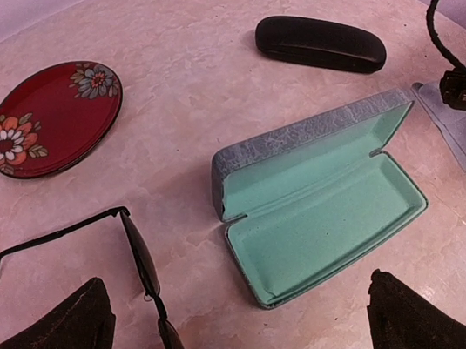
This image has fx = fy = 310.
- Along the approach axis only, how far from the fingertips to the red plate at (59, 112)? Reply in plain English.
- 209mm or so.
- Do I correct left or right to get aligned with the case at (309, 193)? Reply in plain English.
- From what I can see, right.
- Would lining up on the red plate mean heading right?
- No
